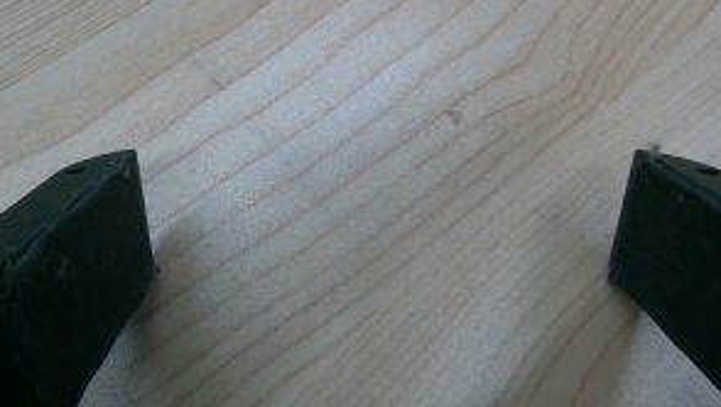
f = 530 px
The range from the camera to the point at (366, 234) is 10.6 centimeters.
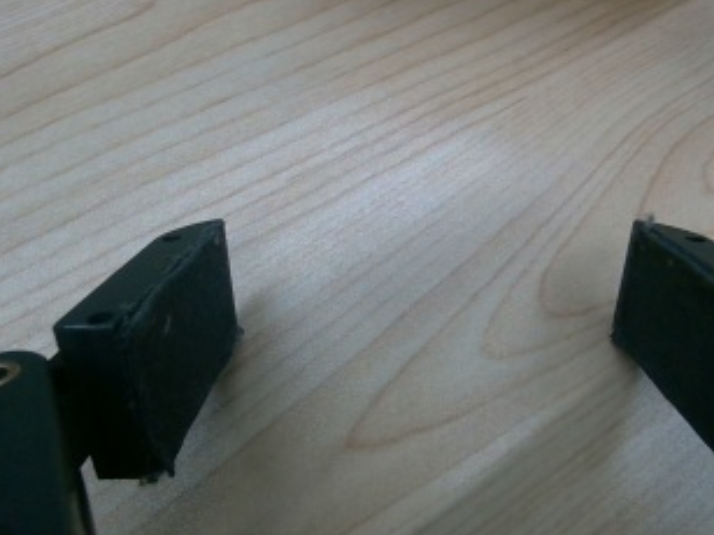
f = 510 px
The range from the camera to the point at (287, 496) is 9.9 centimeters.
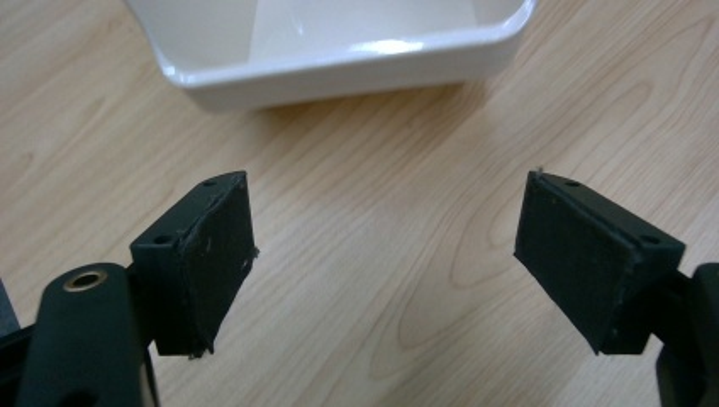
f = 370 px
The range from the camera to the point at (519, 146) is 16.8 centimeters.
